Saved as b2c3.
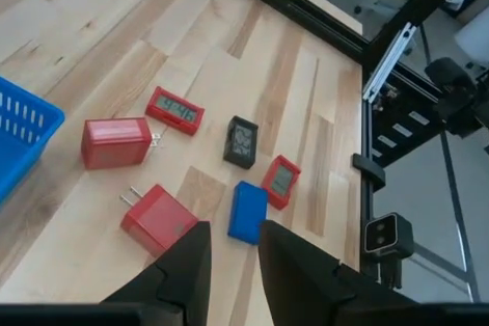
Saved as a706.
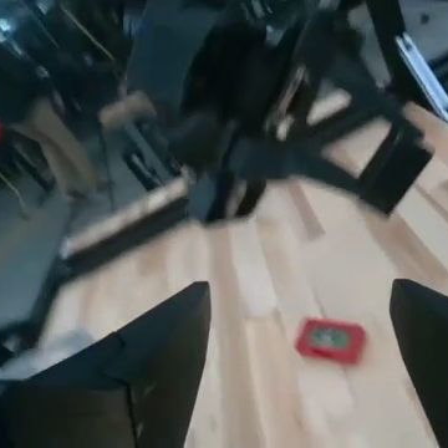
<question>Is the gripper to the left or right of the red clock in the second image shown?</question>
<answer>left</answer>
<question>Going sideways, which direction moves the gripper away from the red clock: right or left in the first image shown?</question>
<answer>right</answer>
